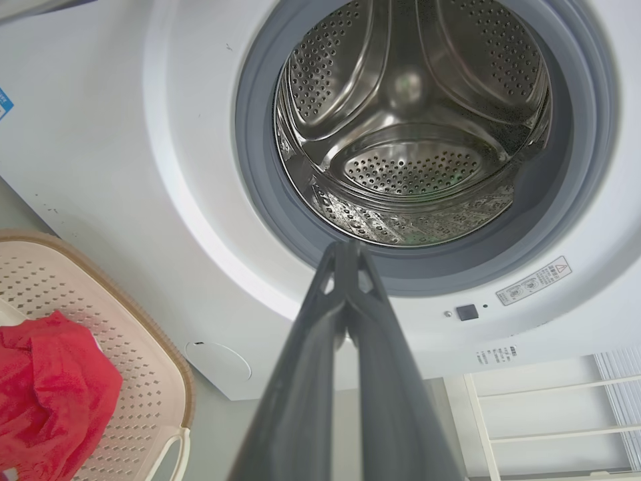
> Tell me the distance from the viewpoint to point (71, 168). In cm, please. Digits only.
38.8
> Point (607, 282) vs point (109, 390), which is nearer the lens?
point (607, 282)
> Range to point (191, 269) in cm? Digits only.
43.7
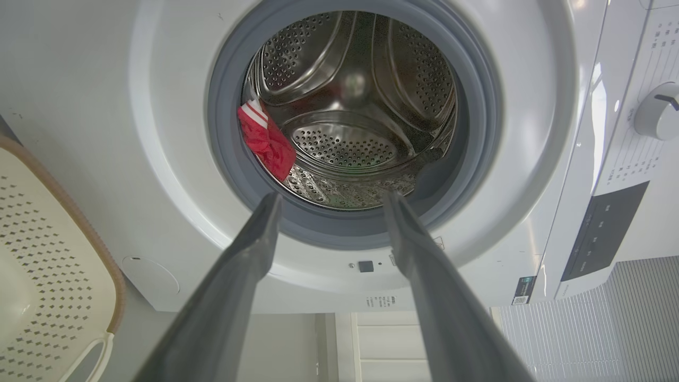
> Tell me the distance from the viewpoint to point (72, 22). In cm, please. Digits only.
25.7
> Point (437, 283) vs point (406, 47), which is nearer the lens?
point (437, 283)
> Range to point (52, 111) in cm? Digits only.
31.6
